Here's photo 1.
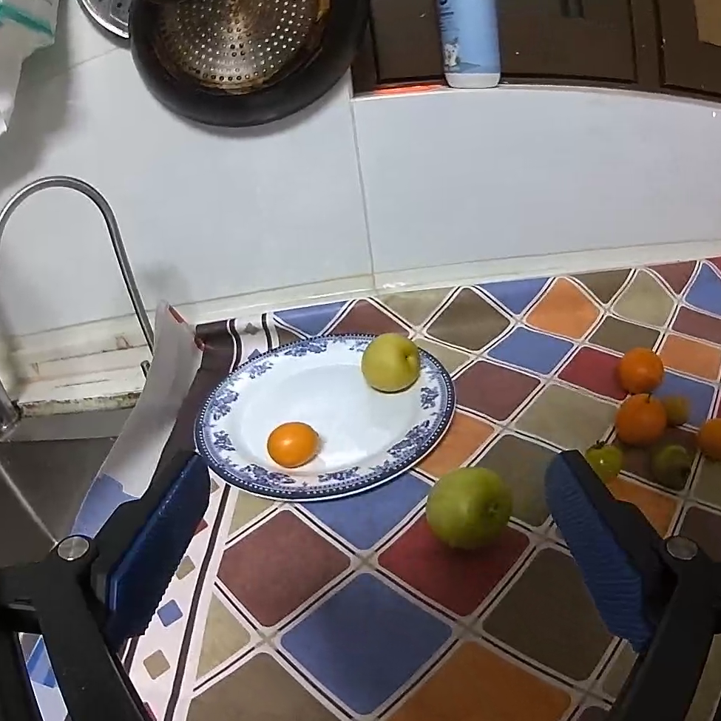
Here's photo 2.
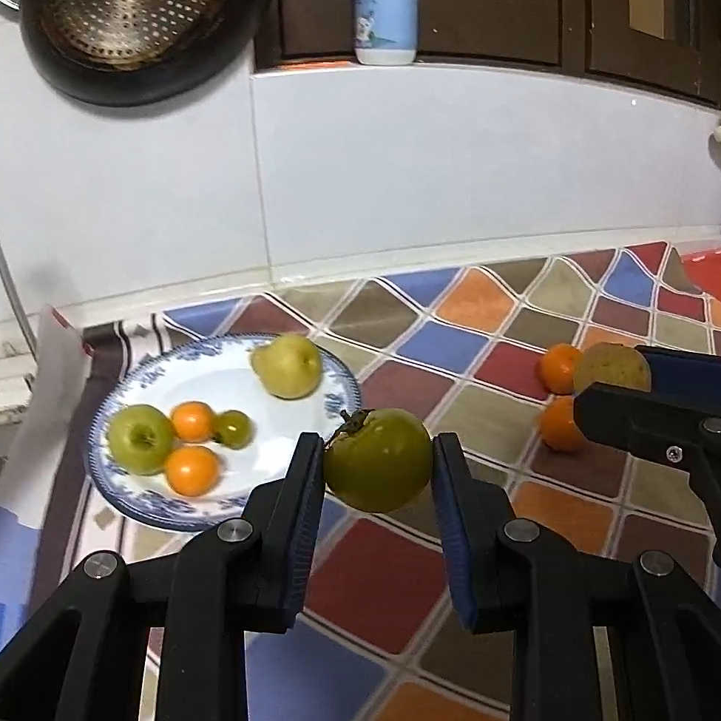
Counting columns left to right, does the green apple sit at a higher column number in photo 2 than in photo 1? no
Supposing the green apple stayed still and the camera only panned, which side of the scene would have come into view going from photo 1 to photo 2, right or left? right
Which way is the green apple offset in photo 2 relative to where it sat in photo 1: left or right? left
